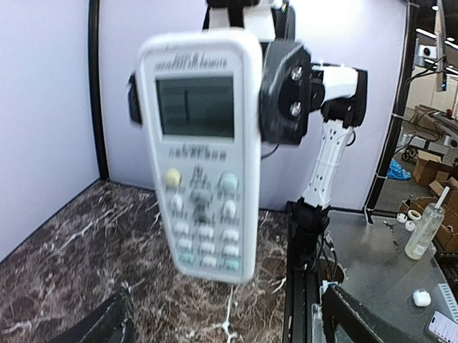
### What's the planar correction from the current tool axis to the white remote control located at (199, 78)? Roughly is fine.
Move 1 centimeter to the left and 8 centimeters up.

### Moving forward 6.4 centimeters along where it's aimed, does the hand stay short of the white remote control?
nope

